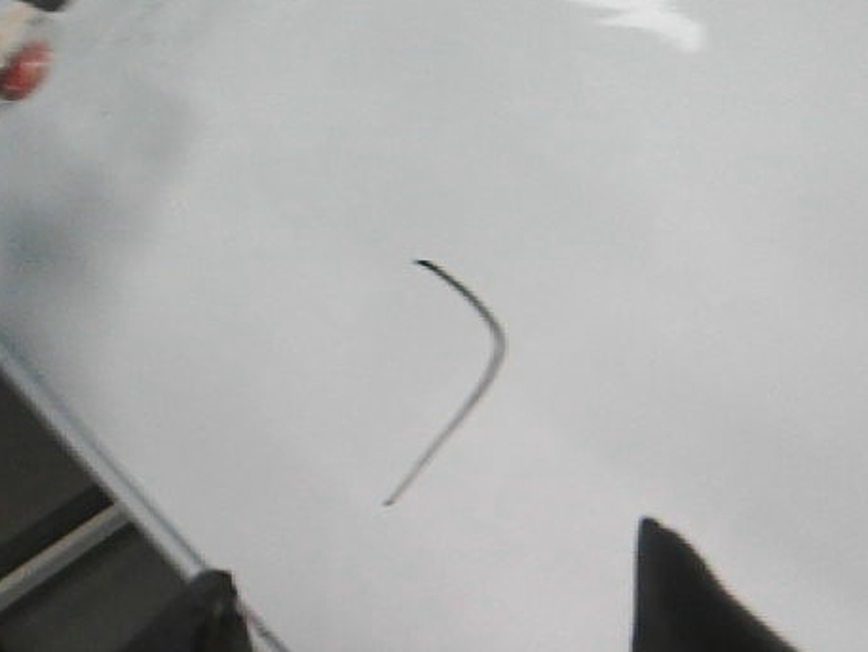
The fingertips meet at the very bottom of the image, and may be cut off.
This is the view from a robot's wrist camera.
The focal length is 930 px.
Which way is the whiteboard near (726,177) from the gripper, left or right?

right

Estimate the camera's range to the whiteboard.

13 in

